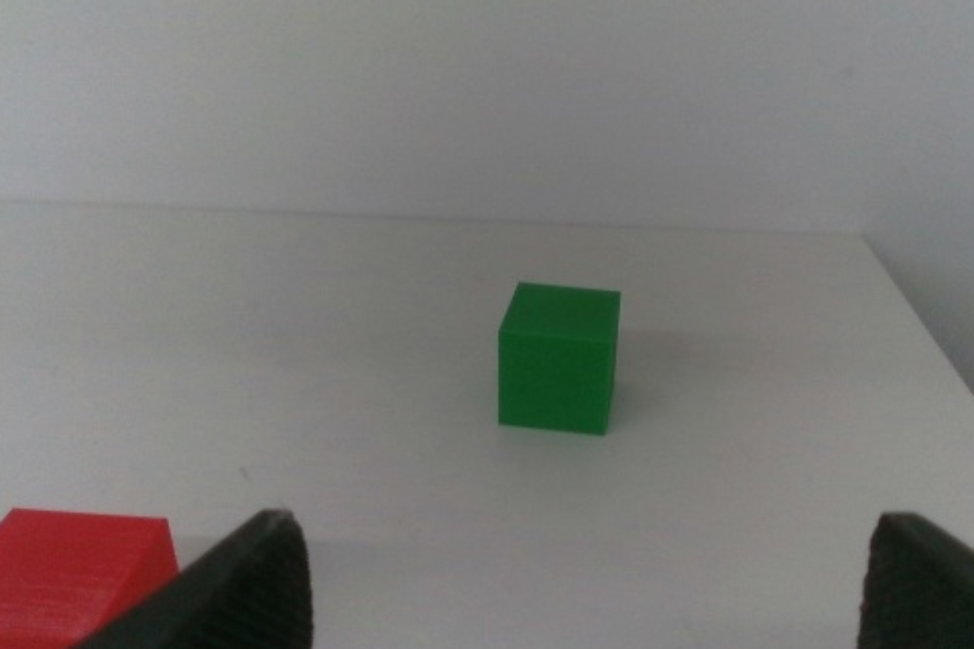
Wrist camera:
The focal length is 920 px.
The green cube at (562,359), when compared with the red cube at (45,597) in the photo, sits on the right.
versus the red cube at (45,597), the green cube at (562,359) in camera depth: farther
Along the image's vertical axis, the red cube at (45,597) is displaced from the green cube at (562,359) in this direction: down.
